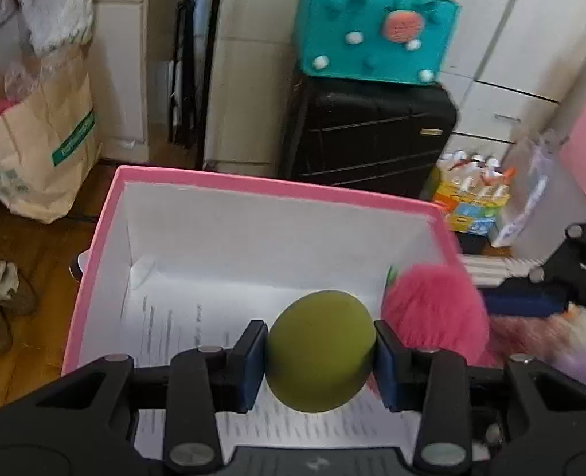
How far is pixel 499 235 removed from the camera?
4.253ft

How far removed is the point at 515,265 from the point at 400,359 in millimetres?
358

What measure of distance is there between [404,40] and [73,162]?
76.8 centimetres

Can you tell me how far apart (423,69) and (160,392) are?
85.8cm

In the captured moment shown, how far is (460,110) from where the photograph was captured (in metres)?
1.109

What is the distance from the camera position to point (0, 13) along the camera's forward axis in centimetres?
80.2

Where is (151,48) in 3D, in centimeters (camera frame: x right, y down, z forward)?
(-38.5, -50.4, 102.7)

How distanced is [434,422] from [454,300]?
9.3 cm

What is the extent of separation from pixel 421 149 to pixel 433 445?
3.007 ft

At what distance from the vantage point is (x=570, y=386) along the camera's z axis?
75 millimetres

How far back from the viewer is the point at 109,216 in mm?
215

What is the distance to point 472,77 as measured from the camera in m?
1.019

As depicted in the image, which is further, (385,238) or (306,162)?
(306,162)

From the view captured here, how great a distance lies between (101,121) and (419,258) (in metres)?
1.137

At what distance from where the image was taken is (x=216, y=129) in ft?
3.564

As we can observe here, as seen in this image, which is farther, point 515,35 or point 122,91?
point 122,91

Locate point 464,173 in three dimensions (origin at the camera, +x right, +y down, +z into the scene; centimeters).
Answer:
(52.3, -19.6, 122.5)

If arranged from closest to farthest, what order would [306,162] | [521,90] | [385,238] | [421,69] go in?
[385,238] < [421,69] < [306,162] < [521,90]

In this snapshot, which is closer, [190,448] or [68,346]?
[190,448]

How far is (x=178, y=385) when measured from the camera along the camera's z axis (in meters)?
0.089

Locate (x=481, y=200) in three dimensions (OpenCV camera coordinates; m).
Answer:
(0.571, -0.112, 1.205)

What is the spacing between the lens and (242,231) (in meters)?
0.276

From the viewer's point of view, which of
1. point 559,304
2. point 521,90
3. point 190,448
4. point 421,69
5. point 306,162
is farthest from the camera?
point 521,90
